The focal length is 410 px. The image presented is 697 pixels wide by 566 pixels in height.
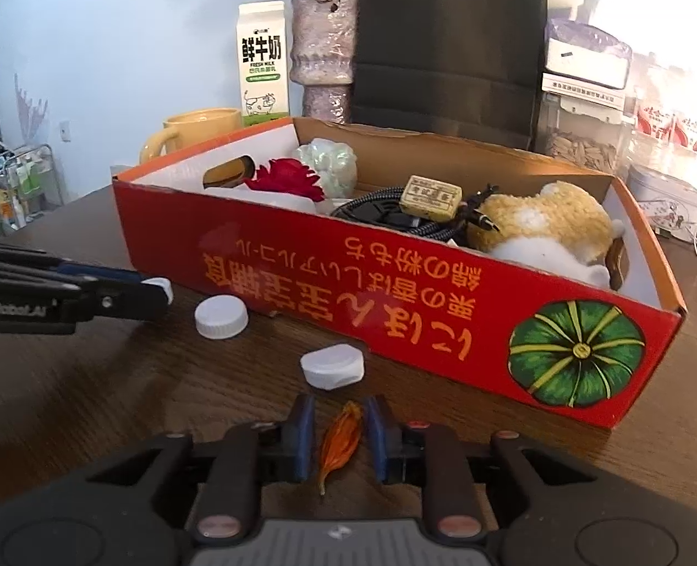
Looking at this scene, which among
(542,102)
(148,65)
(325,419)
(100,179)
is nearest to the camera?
(325,419)

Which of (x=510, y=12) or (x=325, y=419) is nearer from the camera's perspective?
(x=325, y=419)

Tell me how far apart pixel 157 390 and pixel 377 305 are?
0.11 meters

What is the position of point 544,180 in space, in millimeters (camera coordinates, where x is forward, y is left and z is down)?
(323, -172, -93)

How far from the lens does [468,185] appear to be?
1.179ft

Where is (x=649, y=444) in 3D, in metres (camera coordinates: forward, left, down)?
(0.149, -0.150, 0.076)

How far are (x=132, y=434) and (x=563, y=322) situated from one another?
188 millimetres

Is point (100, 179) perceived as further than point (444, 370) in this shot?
Yes

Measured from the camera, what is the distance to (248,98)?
0.57 meters

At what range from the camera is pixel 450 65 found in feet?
1.54

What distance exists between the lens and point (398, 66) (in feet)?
1.66

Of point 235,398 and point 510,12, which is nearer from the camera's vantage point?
point 235,398

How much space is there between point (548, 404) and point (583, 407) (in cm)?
1.8

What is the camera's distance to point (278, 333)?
0.712 ft

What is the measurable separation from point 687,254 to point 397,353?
0.39m

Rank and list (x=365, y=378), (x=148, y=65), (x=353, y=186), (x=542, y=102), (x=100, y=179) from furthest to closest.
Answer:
(x=100, y=179) > (x=148, y=65) > (x=542, y=102) > (x=353, y=186) > (x=365, y=378)

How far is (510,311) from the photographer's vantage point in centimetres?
15.5

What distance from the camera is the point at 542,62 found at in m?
0.40

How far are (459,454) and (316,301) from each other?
13.1 centimetres

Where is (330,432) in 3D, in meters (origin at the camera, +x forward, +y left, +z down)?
(0.151, 0.007, 0.058)

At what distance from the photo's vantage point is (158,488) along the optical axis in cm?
6.1

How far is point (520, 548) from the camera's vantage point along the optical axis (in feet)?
0.15

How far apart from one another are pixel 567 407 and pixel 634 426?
1.79 inches
